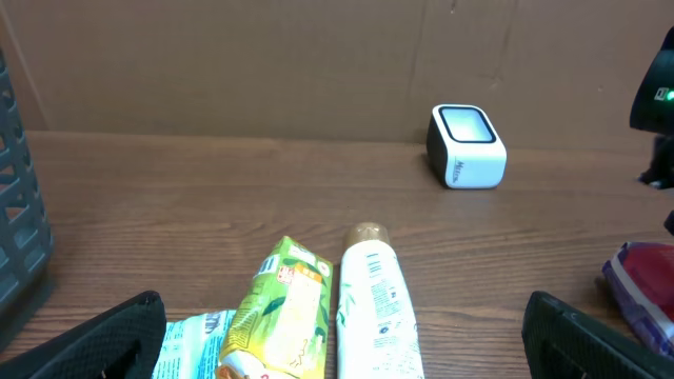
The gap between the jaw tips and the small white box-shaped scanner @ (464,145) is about 435 mm.
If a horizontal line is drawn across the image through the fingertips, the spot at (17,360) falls below it.
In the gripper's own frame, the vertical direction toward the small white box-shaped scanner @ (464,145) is down.
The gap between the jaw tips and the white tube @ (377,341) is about 158 mm.
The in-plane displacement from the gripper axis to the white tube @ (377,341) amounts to 28 mm right and 124 mm down.
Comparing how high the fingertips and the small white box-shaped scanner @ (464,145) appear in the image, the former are lower.
